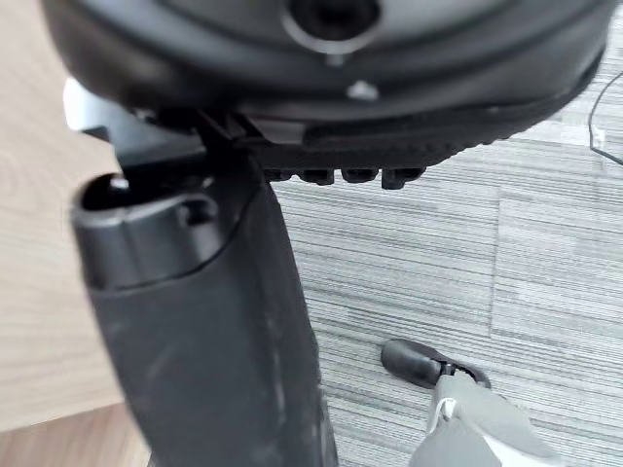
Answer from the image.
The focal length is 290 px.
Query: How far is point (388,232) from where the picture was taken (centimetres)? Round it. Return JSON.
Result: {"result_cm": 66}
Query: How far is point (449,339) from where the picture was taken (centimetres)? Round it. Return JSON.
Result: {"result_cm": 58}
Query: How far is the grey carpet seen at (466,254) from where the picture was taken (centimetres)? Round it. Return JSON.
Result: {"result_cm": 62}
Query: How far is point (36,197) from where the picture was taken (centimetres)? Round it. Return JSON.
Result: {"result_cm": 31}
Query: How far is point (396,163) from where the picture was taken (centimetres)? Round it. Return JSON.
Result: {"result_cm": 8}
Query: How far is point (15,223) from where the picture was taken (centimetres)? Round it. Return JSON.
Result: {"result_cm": 29}
